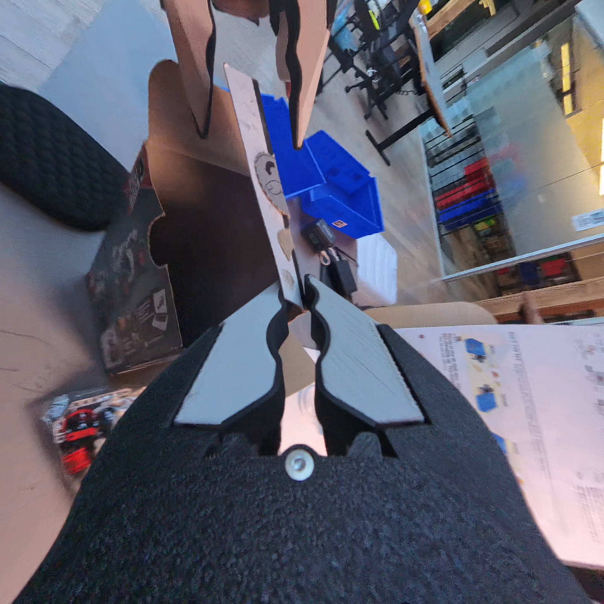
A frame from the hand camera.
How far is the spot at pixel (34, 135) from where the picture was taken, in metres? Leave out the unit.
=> 0.317
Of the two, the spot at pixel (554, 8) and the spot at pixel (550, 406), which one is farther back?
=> spot at pixel (554, 8)
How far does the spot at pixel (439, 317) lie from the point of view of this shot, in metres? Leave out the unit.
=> 0.432
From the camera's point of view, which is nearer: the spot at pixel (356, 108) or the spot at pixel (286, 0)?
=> spot at pixel (286, 0)
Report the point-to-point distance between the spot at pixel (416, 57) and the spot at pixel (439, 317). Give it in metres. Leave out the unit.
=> 3.553
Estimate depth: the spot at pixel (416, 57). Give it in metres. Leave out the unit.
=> 2.657
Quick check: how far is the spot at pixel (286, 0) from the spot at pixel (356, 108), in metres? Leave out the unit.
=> 3.730
